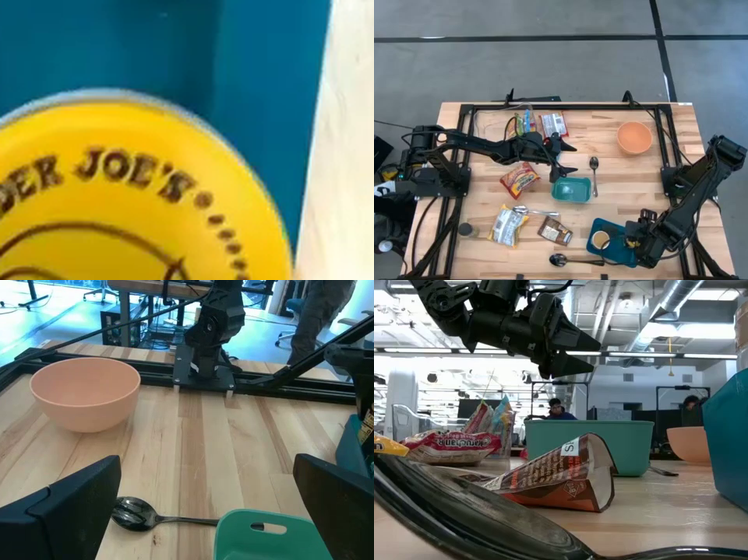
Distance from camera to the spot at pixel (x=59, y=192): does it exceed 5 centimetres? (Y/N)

Y

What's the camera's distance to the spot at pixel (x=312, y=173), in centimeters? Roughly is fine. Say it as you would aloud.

Nineteen centimetres

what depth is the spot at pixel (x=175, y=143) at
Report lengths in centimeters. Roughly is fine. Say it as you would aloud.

Seven centimetres

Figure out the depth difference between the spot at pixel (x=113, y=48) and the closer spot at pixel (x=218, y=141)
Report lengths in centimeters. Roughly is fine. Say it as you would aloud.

Ten centimetres

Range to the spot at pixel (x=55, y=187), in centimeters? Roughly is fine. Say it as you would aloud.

Seven centimetres

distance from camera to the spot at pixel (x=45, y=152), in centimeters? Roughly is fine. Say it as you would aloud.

Seven centimetres

